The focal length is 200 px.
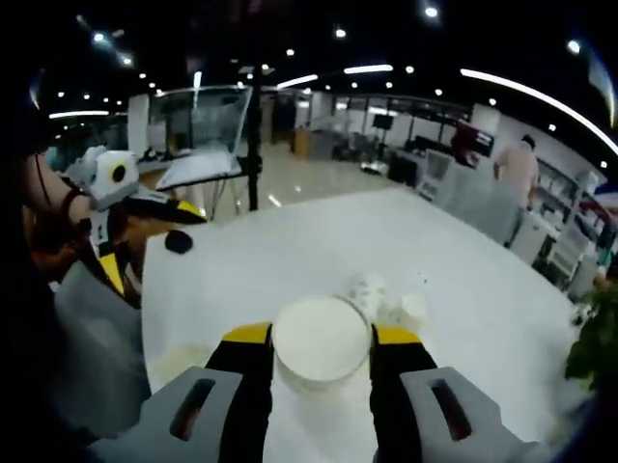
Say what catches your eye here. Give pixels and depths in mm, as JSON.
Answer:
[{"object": "held cup", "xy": [321, 341], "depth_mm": 92}]

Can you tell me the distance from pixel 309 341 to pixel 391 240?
549mm

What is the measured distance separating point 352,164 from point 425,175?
3214 millimetres

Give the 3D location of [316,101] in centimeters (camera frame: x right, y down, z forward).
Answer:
(-8.0, -360.8, 469.2)

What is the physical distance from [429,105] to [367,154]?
2.177 meters

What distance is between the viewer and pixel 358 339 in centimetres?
9.4

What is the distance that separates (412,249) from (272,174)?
12.281 ft

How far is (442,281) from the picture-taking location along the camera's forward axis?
0.449 metres

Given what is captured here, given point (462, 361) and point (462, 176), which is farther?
point (462, 176)

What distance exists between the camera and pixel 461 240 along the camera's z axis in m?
0.655

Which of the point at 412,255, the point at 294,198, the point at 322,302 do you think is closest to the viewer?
the point at 322,302

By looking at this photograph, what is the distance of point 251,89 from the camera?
43.3 centimetres

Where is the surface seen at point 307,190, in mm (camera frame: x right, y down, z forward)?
(-187, -721, 3246)

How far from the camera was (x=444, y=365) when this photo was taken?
0.253 metres

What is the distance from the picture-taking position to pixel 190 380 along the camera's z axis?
0.151 ft

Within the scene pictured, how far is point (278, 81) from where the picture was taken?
4465 mm

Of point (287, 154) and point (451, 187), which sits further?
point (287, 154)

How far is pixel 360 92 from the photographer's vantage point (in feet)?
14.239
